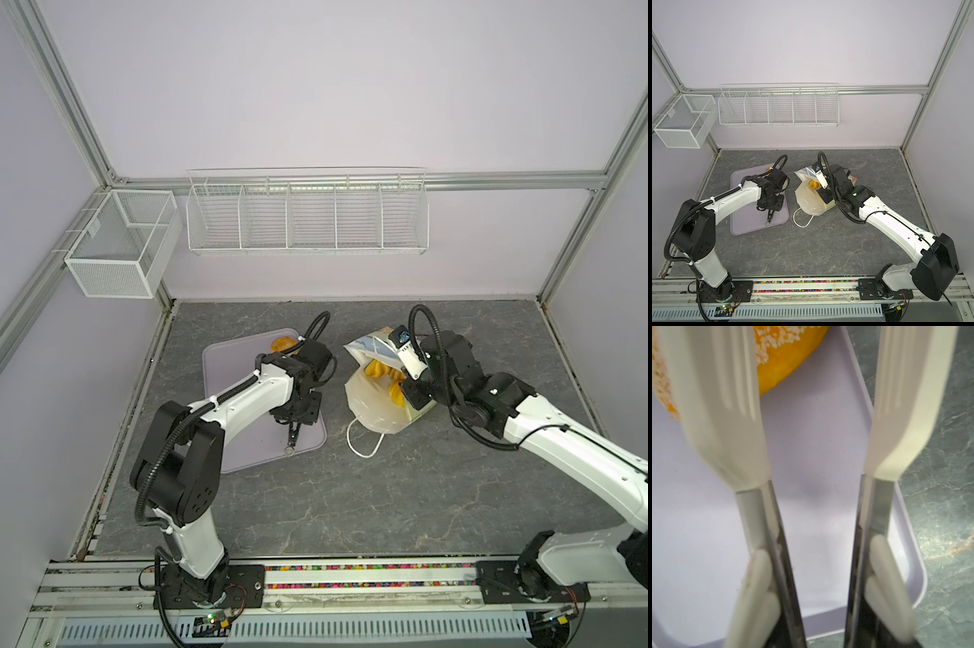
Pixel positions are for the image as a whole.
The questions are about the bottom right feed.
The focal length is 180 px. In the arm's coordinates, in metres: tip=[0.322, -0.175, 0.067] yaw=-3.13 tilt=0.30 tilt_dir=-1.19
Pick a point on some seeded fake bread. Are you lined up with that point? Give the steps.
Seeded fake bread: pixel (782, 360)
Going straight down, the gripper lands at: (825, 539)
Error right in the picture ≈ -0.020 m
Error up in the picture ≈ 0.109 m
Picture right, in the arm's axes = (cos(yaw), sin(yaw)) = (cos(-3.13), sin(-3.13)) = (-1.000, -0.012)
Picture up, in the arm's axes = (-sin(yaw), cos(yaw)) = (0.012, -1.000)
Move = error right · picture right + error up · picture up = -0.020 · (-1.000, -0.012) + 0.109 · (0.012, -1.000) = (0.021, -0.109) m
Target = tip + move = (0.322, -0.175) + (0.021, -0.109) = (0.343, -0.284) m
Distance to move = √(0.021² + (-0.109)²) = 0.111 m
Lined up (within 0.02 m)? 0.111 ≥ 0.02, so no
